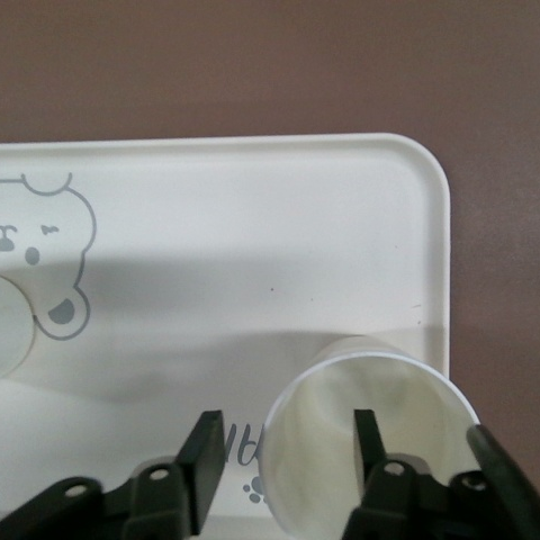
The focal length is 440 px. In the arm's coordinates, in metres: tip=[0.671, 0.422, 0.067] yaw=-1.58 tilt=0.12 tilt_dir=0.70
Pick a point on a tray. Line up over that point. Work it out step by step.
Tray: pixel (234, 225)
Going straight down, the gripper lands at: (290, 421)
Gap right in the image ≈ -0.035 m
Gap up in the image ≈ 0.083 m
Image right, in the arm's axes = (cos(yaw), sin(yaw)) = (cos(-1.58), sin(-1.58)) = (-0.009, -1.000)
Image up, in the arm's axes = (-sin(yaw), cos(yaw)) = (1.000, -0.009)
Move = gap right × image right + gap up × image up = -0.035 × (-0.009, -1.000) + 0.083 × (1.000, -0.009) = (0.083, 0.034) m
Goal = tip + move = (0.671, 0.422) + (0.083, 0.034) = (0.754, 0.456) m
Distance to move = √(0.083² + 0.034²) = 0.090 m
Lined up before the move (within 0.02 m)? 0.090 ≥ 0.02, so no
